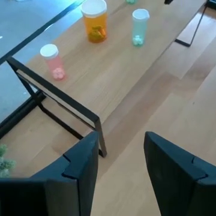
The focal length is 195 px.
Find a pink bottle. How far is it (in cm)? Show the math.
Position in the image: (52, 60)
Endpoints: (45, 45), (63, 78)
Apparent size = √((63 − 45)² + (78 − 45)²) = 38 px
Actual size ≈ 6.3 cm
Distance from the camera = focal length × actual size ÷ apparent size = 195 × 6.3 ÷ 38 = 32.3 cm
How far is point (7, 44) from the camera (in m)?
1.708
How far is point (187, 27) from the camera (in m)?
0.589
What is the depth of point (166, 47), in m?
0.367
